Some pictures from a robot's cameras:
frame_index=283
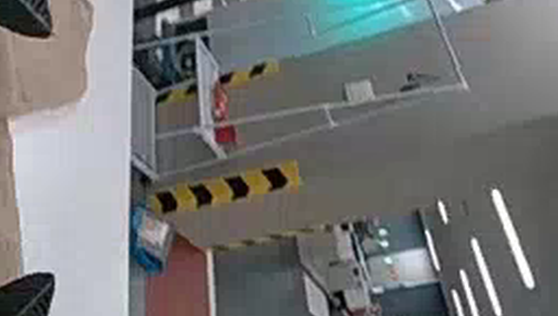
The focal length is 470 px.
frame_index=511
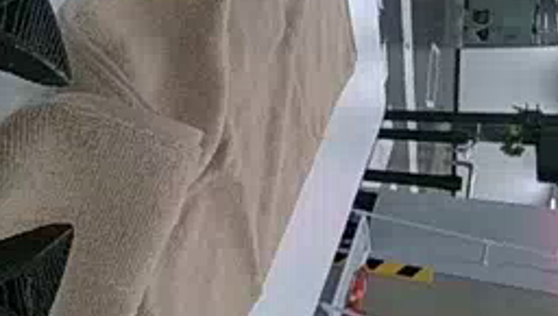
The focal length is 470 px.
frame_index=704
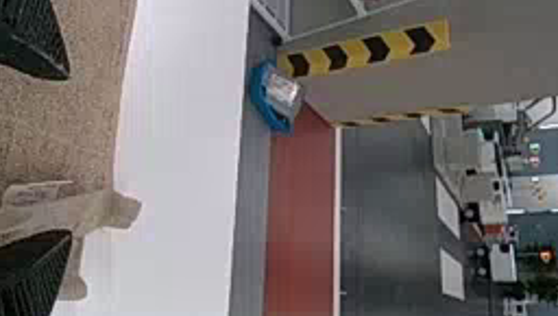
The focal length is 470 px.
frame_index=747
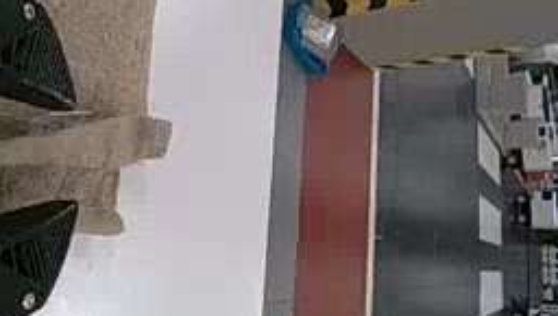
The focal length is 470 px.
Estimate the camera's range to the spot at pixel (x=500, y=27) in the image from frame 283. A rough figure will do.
That's 2.3m.

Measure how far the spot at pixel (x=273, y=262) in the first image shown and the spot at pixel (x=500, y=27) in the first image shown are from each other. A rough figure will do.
My estimate is 3.4m.

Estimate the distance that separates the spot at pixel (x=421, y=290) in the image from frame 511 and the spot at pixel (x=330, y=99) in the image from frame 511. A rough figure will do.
Around 2.0m, point to point.

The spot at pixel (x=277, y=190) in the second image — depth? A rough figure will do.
Close to 0.5m.

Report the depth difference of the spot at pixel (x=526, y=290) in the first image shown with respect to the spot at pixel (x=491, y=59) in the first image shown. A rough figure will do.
3.9m more distance.

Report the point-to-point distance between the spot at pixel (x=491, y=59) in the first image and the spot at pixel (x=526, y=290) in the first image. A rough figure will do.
They're about 4.9m apart.

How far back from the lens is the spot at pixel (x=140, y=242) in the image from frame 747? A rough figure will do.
About 0.3m from the camera.

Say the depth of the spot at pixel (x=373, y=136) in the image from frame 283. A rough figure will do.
It's 2.2m away.

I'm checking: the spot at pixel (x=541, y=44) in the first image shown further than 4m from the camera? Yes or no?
No.

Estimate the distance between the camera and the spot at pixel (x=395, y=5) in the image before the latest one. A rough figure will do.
Approximately 2.1m.

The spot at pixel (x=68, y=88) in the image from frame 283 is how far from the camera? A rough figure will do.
About 0.5m.

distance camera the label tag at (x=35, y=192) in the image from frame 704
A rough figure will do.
The camera is 0.2m from the label tag at (x=35, y=192) in the image from frame 704.

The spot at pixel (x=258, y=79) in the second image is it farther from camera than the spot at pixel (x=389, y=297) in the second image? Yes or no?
No.

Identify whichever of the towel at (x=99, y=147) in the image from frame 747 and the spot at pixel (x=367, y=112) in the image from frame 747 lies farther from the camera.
The spot at pixel (x=367, y=112) in the image from frame 747 lies farther out.

